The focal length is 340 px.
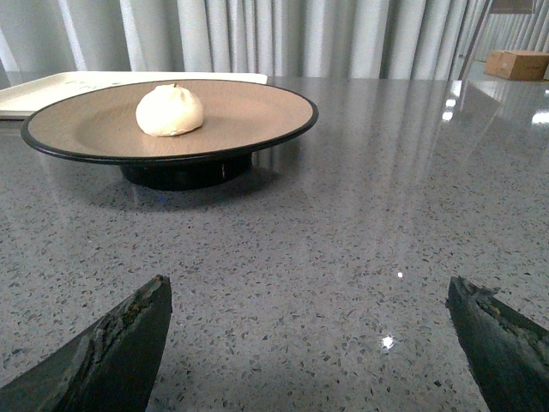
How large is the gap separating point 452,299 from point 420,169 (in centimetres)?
21.8

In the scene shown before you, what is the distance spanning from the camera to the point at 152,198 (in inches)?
9.54

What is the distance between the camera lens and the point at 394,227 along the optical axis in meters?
0.214

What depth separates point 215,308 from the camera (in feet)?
0.504

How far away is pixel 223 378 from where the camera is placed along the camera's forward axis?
0.124 metres

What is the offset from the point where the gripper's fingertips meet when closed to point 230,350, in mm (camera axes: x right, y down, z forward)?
(-25, 33, 34)

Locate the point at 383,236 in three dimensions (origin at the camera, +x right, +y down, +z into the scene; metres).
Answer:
(0.066, 0.016, 0.205)

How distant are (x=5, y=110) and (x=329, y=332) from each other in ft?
1.503

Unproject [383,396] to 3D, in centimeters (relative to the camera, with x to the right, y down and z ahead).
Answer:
(3.8, 6.6, 12.0)

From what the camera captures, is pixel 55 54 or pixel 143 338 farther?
pixel 55 54

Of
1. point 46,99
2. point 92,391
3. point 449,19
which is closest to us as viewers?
point 92,391

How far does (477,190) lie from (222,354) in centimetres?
22.8

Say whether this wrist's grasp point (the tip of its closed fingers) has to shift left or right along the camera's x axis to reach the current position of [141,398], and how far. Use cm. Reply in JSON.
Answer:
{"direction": "left", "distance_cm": 4.1}

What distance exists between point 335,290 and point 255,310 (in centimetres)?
4.0

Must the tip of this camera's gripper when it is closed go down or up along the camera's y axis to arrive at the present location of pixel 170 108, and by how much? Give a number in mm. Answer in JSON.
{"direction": "up", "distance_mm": 106}

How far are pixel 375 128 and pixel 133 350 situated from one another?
0.373 m

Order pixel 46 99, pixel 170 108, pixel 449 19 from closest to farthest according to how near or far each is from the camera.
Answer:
pixel 170 108
pixel 46 99
pixel 449 19

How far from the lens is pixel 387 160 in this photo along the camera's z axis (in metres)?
0.311

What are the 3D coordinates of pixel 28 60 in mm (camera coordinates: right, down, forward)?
(-512, -312, 704)

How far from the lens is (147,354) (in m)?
0.085

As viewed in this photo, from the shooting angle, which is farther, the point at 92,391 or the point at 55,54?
the point at 55,54

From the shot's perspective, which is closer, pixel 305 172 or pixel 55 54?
pixel 305 172

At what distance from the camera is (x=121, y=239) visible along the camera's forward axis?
19.8 centimetres

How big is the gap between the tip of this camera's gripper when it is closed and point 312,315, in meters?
0.056

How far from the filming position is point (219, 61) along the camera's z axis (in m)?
0.673

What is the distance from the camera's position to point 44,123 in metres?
0.249
